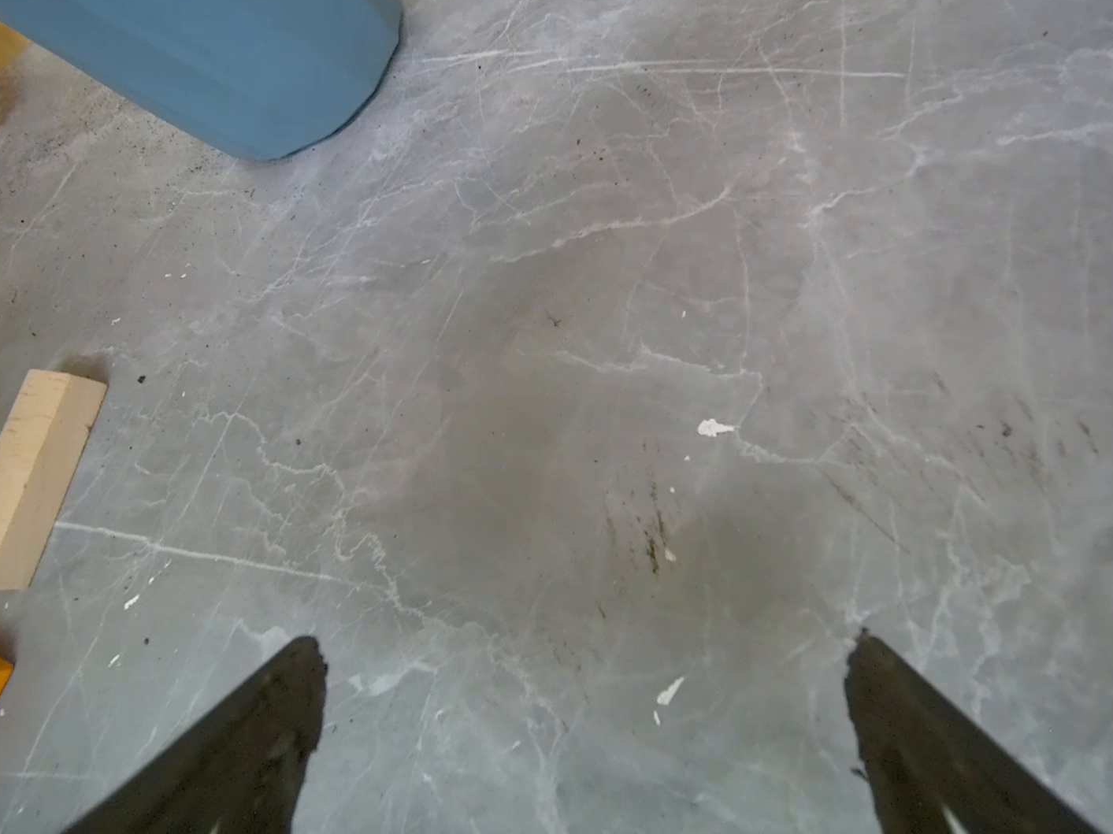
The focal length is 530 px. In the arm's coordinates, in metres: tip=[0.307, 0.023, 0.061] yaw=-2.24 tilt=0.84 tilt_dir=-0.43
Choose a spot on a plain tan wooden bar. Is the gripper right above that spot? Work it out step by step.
Plain tan wooden bar: at (29, 471)
Where the gripper would land: (627, 633)
Gap right in the picture ≈ -0.222 m
Gap up in the picture ≈ 0.045 m
Picture right, in the arm's axes = (cos(yaw), sin(yaw)) = (cos(-2.24), sin(-2.24)) = (-0.620, -0.784)
Picture up, in the arm's axes = (-sin(yaw), cos(yaw)) = (0.784, -0.620)
Move = gap right × picture right + gap up × picture up = -0.222 × (-0.620, -0.784) + 0.045 × (0.784, -0.620) = (0.173, 0.146) m
New position = tip + move = (0.307, 0.023) + (0.173, 0.146) = (0.480, 0.169) m
Length of the move = √(0.173² + 0.146²) = 0.226 m
Lined up (within 0.02 m)? 0.226 ≥ 0.02, so no
